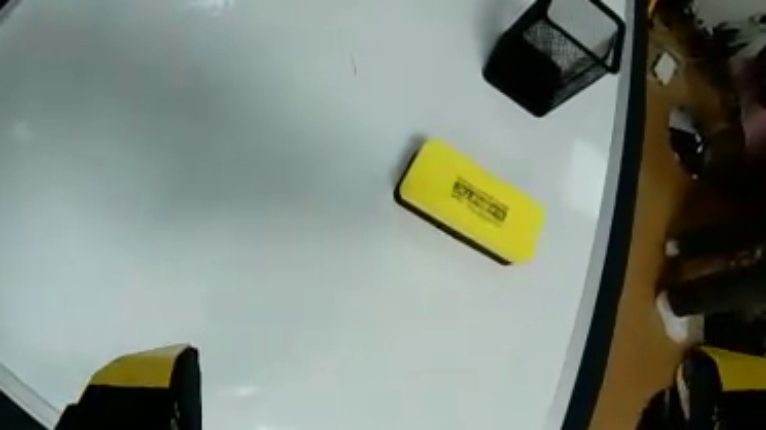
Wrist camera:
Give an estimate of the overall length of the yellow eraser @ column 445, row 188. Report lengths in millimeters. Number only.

109

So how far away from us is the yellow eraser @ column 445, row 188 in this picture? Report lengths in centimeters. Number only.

30.1

